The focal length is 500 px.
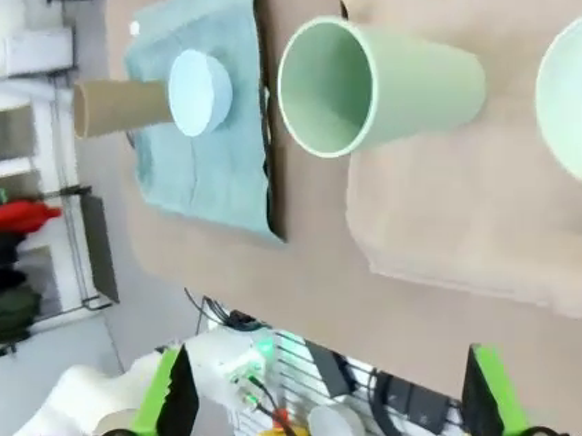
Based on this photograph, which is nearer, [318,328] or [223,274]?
[318,328]

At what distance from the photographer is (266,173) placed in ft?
2.01

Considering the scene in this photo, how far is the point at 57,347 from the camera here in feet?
13.51

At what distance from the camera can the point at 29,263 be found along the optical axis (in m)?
3.95

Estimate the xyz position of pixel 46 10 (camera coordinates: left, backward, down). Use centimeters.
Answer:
(208.1, -361.9, -173.9)

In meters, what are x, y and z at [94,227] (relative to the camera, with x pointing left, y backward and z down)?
(1.685, -4.057, 0.081)

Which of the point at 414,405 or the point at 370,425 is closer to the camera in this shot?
the point at 414,405

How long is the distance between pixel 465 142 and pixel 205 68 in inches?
13.51

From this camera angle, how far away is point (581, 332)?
362mm

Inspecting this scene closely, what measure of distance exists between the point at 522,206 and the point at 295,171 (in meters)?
0.29

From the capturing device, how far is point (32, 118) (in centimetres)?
374.5

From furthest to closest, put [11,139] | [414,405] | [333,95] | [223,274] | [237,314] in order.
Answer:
[11,139] → [237,314] → [223,274] → [414,405] → [333,95]

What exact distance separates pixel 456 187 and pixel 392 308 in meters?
0.16

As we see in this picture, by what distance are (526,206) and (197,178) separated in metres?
0.50

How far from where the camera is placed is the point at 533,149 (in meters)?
0.36

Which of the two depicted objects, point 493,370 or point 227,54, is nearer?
point 493,370

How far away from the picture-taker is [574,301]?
0.35 m

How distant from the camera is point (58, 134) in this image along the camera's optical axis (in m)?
3.91

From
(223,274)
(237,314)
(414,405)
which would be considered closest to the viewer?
(414,405)

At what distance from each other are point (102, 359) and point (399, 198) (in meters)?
4.58

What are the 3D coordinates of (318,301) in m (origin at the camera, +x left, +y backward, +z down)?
(-0.034, -0.614, 0.104)

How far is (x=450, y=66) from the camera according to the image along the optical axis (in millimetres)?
337

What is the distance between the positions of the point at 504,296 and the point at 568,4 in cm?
25.4
